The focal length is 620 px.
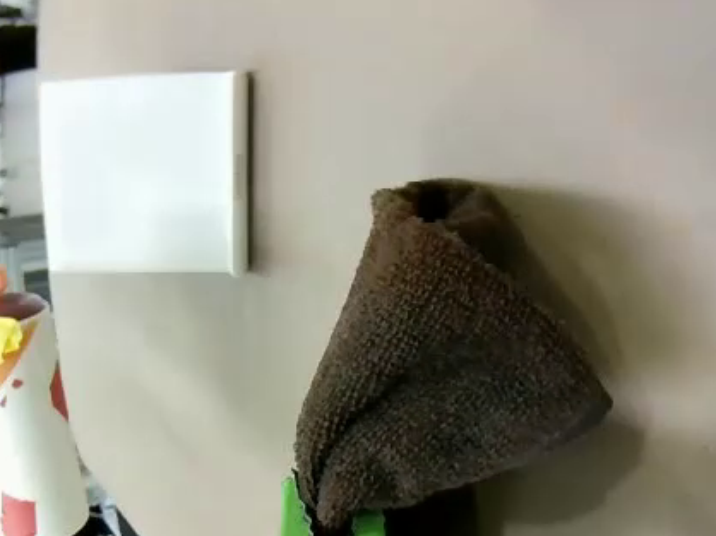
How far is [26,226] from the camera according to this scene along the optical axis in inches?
88.19

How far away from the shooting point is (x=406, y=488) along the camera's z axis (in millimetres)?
126

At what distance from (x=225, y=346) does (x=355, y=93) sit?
18.4cm

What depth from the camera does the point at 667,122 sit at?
16.0 centimetres

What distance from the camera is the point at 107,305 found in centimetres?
54.2

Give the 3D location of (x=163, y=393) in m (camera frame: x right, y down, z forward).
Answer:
(-0.150, 0.095, 0.459)

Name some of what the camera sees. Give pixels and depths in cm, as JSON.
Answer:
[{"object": "cloth", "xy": [446, 372], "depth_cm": 12.5}]

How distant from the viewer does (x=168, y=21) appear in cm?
38.0

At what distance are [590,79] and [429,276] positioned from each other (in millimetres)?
95

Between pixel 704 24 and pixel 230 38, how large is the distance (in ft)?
0.817

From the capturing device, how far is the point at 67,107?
0.314m

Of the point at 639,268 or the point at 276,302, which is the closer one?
the point at 639,268

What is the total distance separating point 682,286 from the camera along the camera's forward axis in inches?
6.35

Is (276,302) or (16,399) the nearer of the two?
(16,399)

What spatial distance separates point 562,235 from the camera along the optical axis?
0.191m

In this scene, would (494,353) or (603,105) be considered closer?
(494,353)

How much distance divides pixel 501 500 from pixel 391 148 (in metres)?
0.141

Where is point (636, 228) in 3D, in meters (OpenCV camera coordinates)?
(0.081, -0.013, 0.171)
